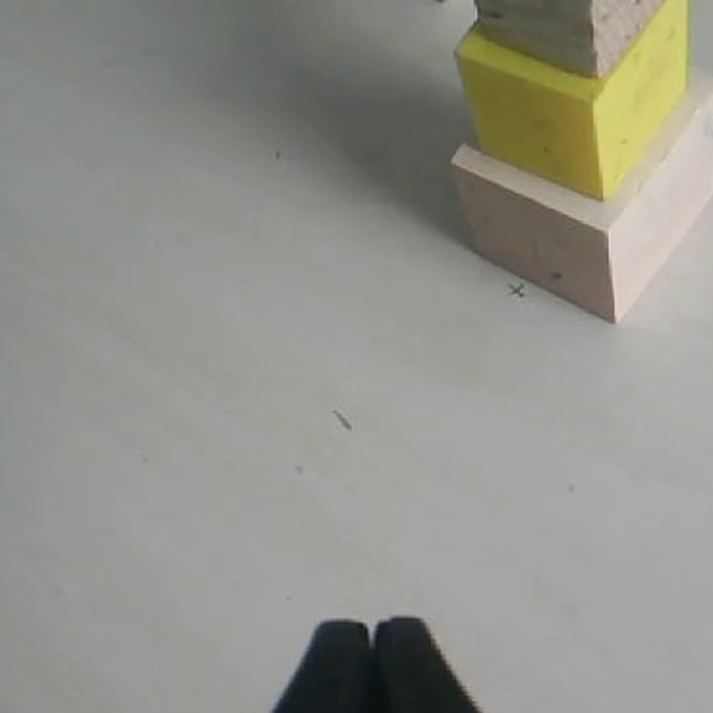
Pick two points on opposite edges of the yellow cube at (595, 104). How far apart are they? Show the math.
Real size ~ 8.4 cm
Endpoints: (474, 122), (684, 92)
Apparent size = sqrt((684 - 474)**2 + (122 - 92)**2) = 212 px
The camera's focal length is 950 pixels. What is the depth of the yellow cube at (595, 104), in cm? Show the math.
Depth = focal length * real size / apparent size = 950 * 8.4 / 212 = 37.6 cm
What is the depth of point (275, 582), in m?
0.449
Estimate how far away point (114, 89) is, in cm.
59.9
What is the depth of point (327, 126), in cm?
54.0
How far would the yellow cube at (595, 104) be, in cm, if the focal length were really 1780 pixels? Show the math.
Depth = focal length * real size / apparent size = 1780 * 8.4 / 212 = 70.5 cm
